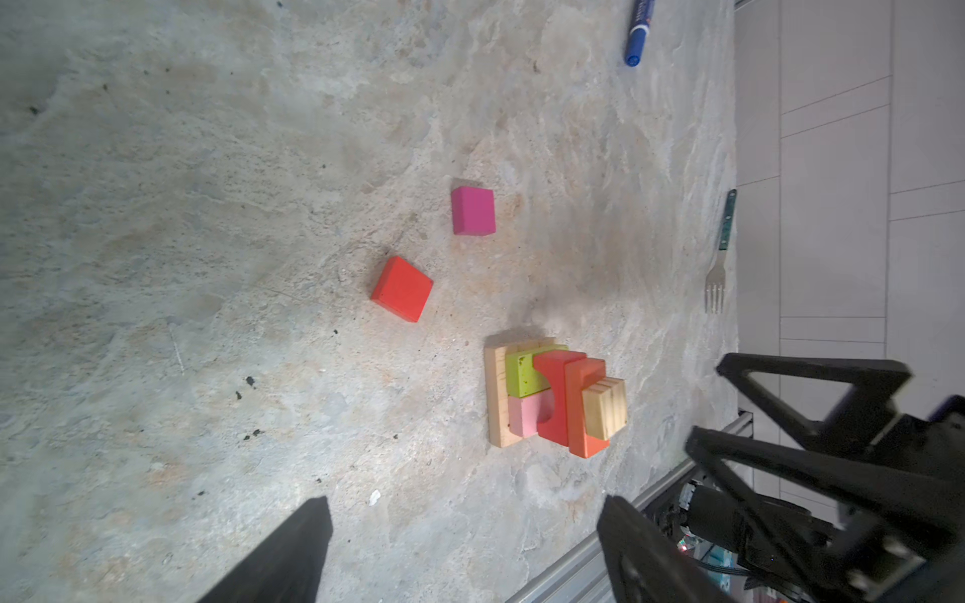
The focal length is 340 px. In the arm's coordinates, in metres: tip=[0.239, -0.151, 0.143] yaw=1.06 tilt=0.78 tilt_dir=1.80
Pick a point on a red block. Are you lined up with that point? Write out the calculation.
Red block: pixel (403, 287)
Where the gripper would land, going straight down: (327, 418)
Offset right in the picture ~ 0.040 m
Offset up in the picture ~ 0.074 m
Picture right, in the arm's axes = (cos(yaw), sin(yaw)) = (cos(1.06), sin(1.06)) = (0.489, 0.872)
Picture up, in the arm's axes = (-sin(yaw), cos(yaw)) = (-0.872, 0.489)
Move = offset right * picture right + offset up * picture up = 0.040 * (0.489, 0.872) + 0.074 * (-0.872, 0.489) = (-0.045, 0.071) m
New position = tip + move = (0.239, -0.151) + (-0.045, 0.071) = (0.194, -0.080) m
Distance to move = sqrt((-0.045)**2 + 0.071**2) = 0.084 m
Lined up (within 0.02 m)? 0.084 >= 0.02, so no
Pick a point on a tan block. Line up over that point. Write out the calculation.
Tan block: pixel (604, 396)
Where the gripper would land, going straight down: (327, 418)
Offset right in the picture ~ 0.146 m
Offset up in the picture ~ 0.009 m
Picture right, in the arm's axes = (cos(yaw), sin(yaw)) = (cos(1.06), sin(1.06)) = (0.489, 0.872)
Picture up, in the arm's axes = (-sin(yaw), cos(yaw)) = (-0.872, 0.489)
Move = offset right * picture right + offset up * picture up = 0.146 * (0.489, 0.872) + 0.009 * (-0.872, 0.489) = (0.064, 0.132) m
New position = tip + move = (0.239, -0.151) + (0.064, 0.132) = (0.303, -0.019) m
Distance to move = sqrt(0.064**2 + 0.132**2) = 0.147 m
Lined up before the move (within 0.02 m)? 0.147 >= 0.02, so no
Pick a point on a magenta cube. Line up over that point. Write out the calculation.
Magenta cube: pixel (474, 204)
Where the gripper would land, going straight down: (327, 418)
Offset right in the picture ~ 0.094 m
Offset up in the picture ~ 0.135 m
Picture right, in the arm's axes = (cos(yaw), sin(yaw)) = (cos(1.06), sin(1.06)) = (0.489, 0.872)
Picture up, in the arm's axes = (-sin(yaw), cos(yaw)) = (-0.872, 0.489)
Move = offset right * picture right + offset up * picture up = 0.094 * (0.489, 0.872) + 0.135 * (-0.872, 0.489) = (-0.072, 0.148) m
New position = tip + move = (0.239, -0.151) + (-0.072, 0.148) = (0.167, -0.003) m
Distance to move = sqrt((-0.072)**2 + 0.148**2) = 0.165 m
Lined up before the move (within 0.02 m)? 0.165 >= 0.02, so no
